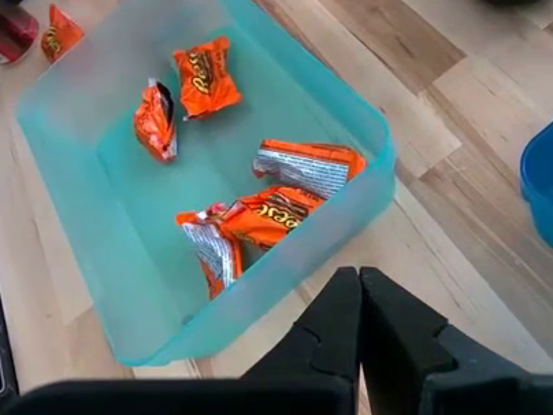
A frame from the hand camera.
The point at (91, 360) or the point at (333, 159): which one is farther away from the camera?
point at (91, 360)
I want to know how far the point at (216, 144) is from the point at (333, 159). Answer in meters. Number only.
0.111
Guess how far the point at (550, 10) is from the lens. Answer in meters. Number only.
0.271
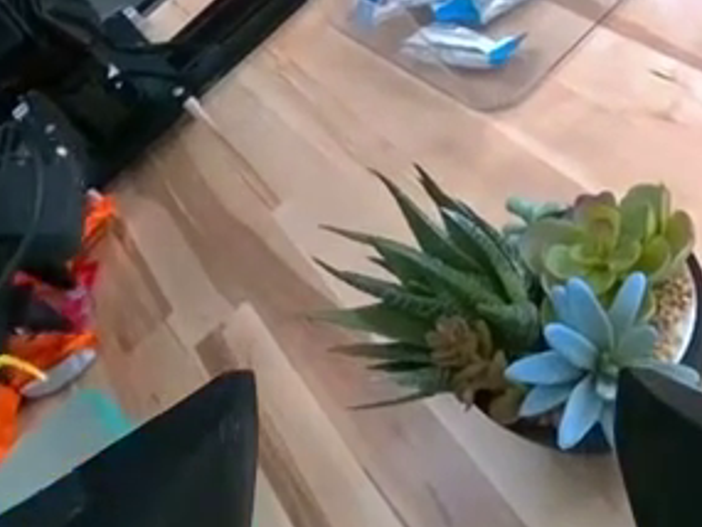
The point at (415, 65) or the point at (43, 220): which one is farther away from the camera?
point at (415, 65)
I want to know how far the point at (43, 220) is from the point at (562, 471). Answer in meters. Number only.
0.300
Guess how far the point at (562, 471) is from the lens. Answer in meters. Number only.
0.338
